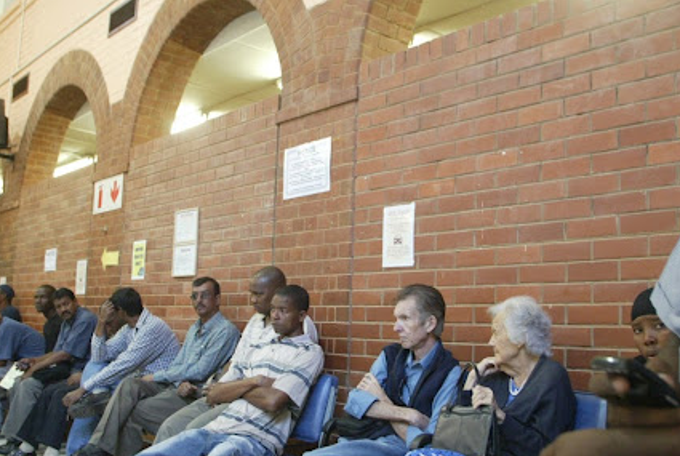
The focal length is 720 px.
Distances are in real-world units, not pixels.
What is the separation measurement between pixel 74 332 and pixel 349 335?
2973mm

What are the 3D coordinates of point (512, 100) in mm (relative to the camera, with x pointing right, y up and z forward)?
(822, 608, 3449)

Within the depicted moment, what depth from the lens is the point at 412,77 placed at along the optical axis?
13.0 feet

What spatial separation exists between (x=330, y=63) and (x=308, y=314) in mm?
1571

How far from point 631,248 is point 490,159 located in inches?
33.6

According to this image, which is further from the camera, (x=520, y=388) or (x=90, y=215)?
(x=90, y=215)

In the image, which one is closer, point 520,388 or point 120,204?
point 520,388

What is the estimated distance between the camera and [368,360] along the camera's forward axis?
398cm

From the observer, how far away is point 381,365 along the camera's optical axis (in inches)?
132

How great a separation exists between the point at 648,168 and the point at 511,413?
1.15 m

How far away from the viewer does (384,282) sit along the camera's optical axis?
3.96 m

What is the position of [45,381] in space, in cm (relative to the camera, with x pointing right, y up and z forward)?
(-235, -123, 572)

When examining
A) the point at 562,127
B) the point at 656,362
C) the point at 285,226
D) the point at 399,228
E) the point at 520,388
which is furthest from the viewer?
the point at 285,226

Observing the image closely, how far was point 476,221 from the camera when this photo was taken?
139 inches

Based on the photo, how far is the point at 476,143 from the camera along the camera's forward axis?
11.8 ft

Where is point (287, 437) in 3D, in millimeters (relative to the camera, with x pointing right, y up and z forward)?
(-255, -1015, 3460)

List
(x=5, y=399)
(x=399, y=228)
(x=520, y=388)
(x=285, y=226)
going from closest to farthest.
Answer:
(x=520, y=388) < (x=399, y=228) < (x=285, y=226) < (x=5, y=399)

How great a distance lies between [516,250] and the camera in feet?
10.9

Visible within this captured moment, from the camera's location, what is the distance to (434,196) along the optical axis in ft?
12.3

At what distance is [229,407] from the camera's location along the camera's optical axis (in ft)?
11.6

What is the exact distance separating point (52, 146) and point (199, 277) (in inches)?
189

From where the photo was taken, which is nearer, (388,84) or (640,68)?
(640,68)

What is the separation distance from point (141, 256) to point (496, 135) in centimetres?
378
